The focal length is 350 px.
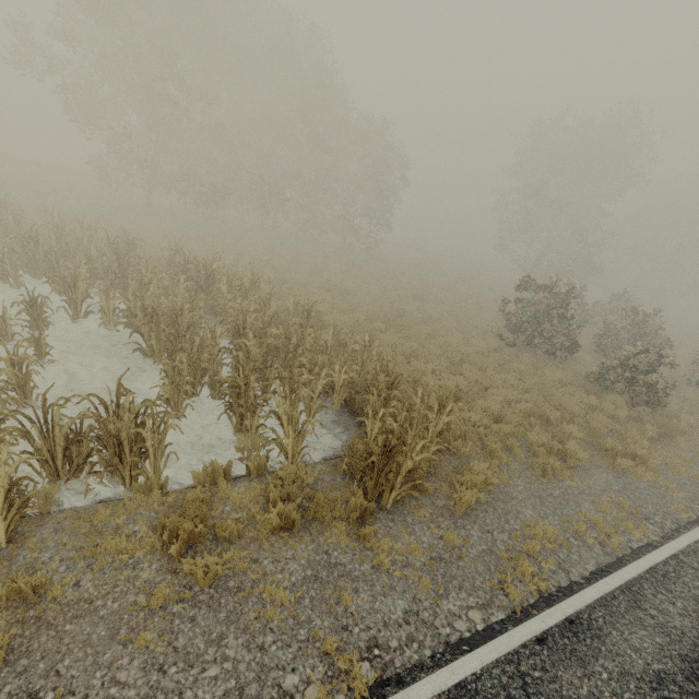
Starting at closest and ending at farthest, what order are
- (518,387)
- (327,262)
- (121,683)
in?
(121,683)
(518,387)
(327,262)

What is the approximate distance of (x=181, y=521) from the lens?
454cm

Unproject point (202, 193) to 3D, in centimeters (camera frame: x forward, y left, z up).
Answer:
(2688, 1130, 1197)

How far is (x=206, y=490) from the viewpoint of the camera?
18.4ft

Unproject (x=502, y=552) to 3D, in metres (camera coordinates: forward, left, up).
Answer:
(5.73, -2.51, -3.32)

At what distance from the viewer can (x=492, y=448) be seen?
27.1ft

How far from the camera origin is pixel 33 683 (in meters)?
3.20

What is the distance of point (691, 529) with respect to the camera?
7.38 m

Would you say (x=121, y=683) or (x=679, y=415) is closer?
(x=121, y=683)

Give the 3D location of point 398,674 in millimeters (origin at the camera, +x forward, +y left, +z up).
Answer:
(3885, -540, -3612)

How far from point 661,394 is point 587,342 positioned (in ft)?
31.5

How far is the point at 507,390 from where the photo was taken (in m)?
11.1

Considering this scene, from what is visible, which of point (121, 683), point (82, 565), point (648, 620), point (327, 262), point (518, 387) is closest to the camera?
point (121, 683)

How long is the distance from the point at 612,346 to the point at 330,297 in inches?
606

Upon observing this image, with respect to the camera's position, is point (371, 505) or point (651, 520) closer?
point (371, 505)

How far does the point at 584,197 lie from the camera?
113ft

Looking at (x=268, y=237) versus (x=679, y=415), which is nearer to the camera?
(x=679, y=415)

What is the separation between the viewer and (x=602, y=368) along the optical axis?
14031 mm

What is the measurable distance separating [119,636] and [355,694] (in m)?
2.53

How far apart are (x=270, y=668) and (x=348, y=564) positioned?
1.56m
